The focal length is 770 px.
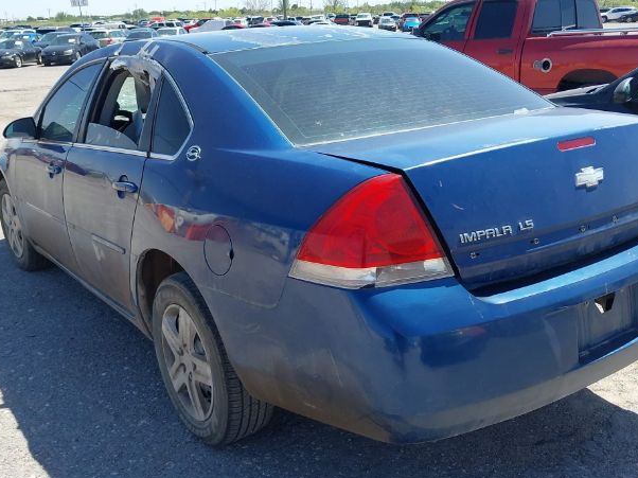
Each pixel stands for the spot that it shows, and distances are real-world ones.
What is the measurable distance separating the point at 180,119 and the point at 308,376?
1.35 meters

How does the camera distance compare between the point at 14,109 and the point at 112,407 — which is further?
the point at 14,109

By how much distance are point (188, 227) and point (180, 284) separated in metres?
0.26

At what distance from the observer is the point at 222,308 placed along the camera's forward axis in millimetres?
2815

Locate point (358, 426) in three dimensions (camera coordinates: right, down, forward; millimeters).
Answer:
(128, 606, 2465)

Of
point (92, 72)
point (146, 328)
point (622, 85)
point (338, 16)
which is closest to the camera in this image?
point (146, 328)

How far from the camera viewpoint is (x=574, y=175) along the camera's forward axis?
265 centimetres

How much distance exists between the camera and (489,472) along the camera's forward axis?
9.66 feet

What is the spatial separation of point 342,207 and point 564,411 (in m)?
1.62

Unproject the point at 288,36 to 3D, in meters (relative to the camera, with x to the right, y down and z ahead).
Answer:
(-0.15, -1.00, 3.80)

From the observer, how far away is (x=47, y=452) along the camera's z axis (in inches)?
128

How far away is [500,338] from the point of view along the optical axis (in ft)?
7.77

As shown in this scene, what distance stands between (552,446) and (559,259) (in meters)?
0.91

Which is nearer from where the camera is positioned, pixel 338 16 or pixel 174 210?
pixel 174 210

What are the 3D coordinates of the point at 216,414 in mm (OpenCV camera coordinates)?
(-411, 707, 3070)

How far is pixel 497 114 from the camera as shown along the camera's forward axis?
3.25 meters

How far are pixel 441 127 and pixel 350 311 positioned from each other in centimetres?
100

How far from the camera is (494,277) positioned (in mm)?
2472

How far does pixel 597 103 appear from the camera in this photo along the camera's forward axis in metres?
6.02

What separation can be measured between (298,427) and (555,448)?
1.08 metres

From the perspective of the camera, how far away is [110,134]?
3909mm

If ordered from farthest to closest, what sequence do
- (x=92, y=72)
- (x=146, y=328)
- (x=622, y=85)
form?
(x=622, y=85)
(x=92, y=72)
(x=146, y=328)

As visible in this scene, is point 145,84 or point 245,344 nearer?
point 245,344
